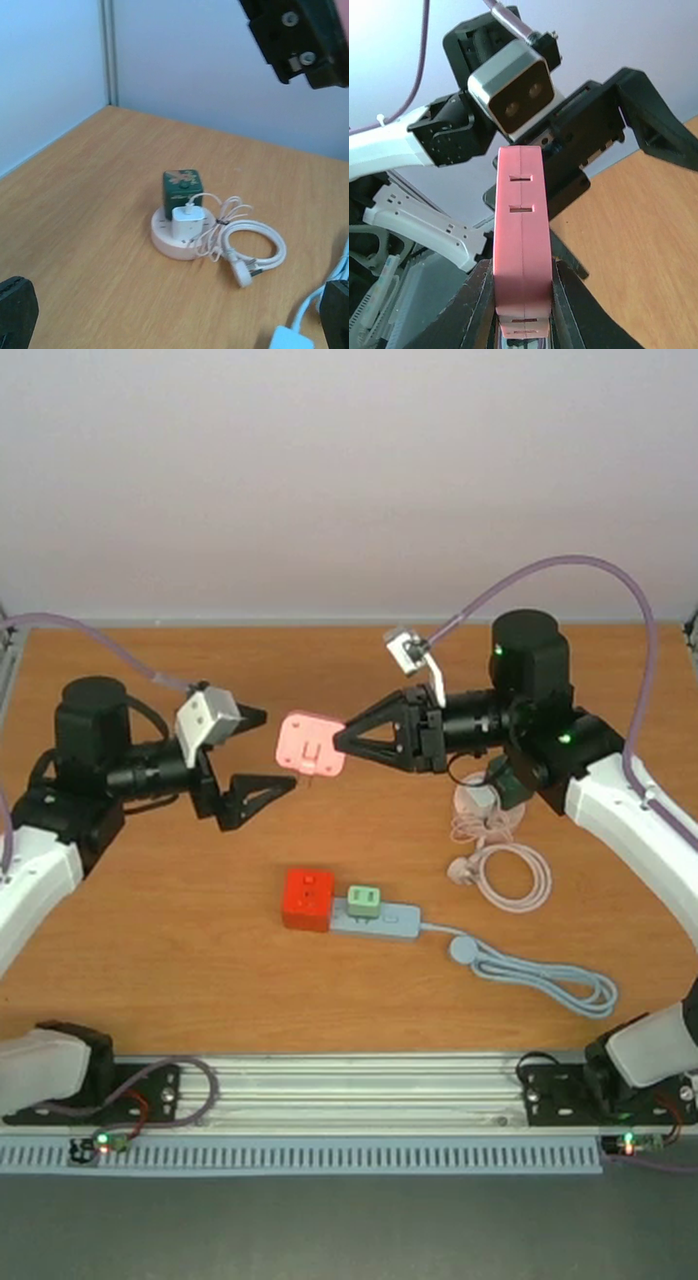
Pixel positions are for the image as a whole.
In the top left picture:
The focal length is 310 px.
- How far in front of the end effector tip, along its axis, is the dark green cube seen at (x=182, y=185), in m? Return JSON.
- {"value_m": 0.333}
